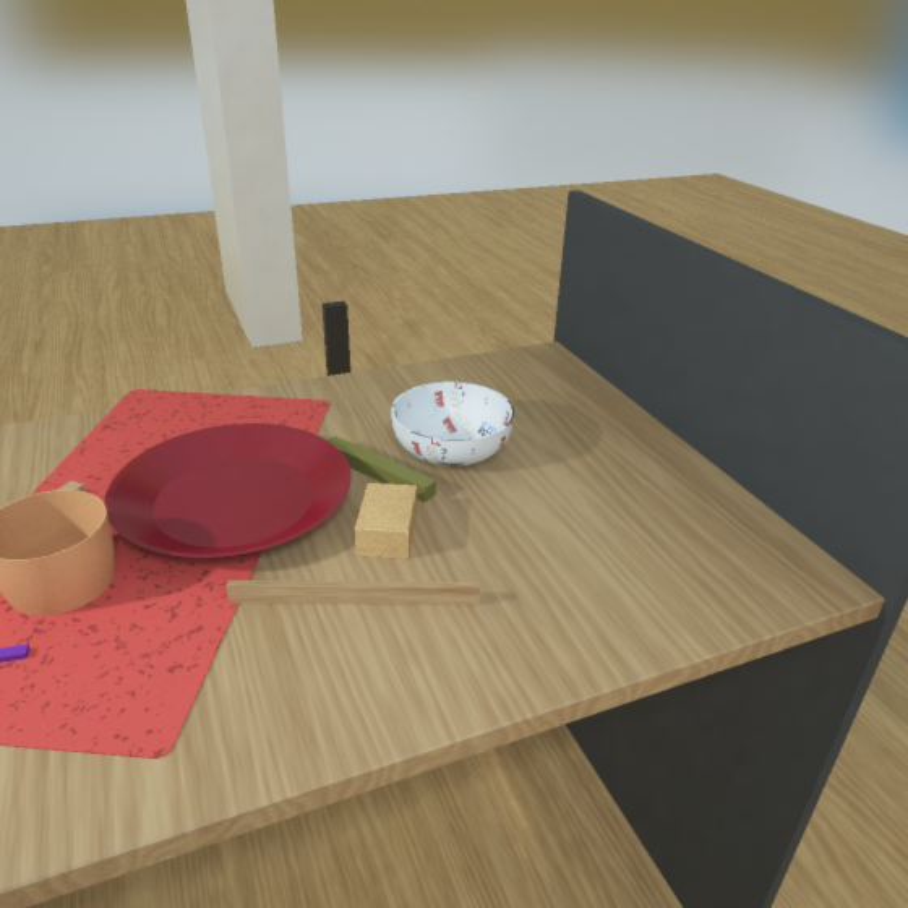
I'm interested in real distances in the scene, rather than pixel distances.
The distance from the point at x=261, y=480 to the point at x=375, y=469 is 14 centimetres.
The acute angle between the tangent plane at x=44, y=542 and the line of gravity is 9°.
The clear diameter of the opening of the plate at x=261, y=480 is 27 centimetres.
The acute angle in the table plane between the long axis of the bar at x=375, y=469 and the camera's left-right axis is 37°.
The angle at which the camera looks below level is 32°.
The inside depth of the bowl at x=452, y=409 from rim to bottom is 6 centimetres.
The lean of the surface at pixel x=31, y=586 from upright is 3°.
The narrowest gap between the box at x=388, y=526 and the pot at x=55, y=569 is 24 centimetres.
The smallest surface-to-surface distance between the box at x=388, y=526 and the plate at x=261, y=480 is 2 centimetres.
